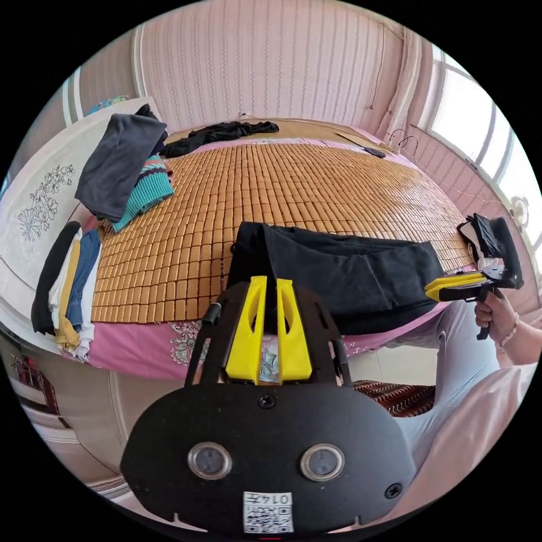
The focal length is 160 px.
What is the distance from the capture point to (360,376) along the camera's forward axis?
70.5cm

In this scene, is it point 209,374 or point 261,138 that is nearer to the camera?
point 209,374

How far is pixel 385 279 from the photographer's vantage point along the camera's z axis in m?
0.297

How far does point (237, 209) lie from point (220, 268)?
0.194 meters

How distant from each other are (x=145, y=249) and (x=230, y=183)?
346 millimetres

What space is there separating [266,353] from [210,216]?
0.367 m

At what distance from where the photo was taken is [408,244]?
357mm

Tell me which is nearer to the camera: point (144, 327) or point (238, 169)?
point (144, 327)

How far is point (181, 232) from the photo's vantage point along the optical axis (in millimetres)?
366

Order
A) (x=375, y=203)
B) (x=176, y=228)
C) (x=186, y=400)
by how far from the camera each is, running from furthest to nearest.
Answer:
(x=375, y=203)
(x=176, y=228)
(x=186, y=400)

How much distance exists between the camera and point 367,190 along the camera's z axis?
521 mm

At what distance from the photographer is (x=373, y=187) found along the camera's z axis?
537 mm

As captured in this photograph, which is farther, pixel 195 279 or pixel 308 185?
pixel 308 185

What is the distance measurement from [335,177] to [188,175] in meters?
0.614

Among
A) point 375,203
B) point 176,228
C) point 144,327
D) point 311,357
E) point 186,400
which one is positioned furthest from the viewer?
point 375,203

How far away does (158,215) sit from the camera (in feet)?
1.355

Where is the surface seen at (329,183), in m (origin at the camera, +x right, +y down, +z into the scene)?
(0.215, -0.350, 0.517)

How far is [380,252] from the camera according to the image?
33.2cm

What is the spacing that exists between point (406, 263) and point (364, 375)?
0.732 meters

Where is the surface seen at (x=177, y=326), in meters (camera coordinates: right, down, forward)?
(-0.184, 0.097, 0.268)

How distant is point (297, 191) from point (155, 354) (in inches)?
23.05

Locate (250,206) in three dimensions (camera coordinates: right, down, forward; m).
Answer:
(-0.060, -0.196, 0.418)

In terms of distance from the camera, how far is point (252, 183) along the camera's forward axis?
1.566 ft
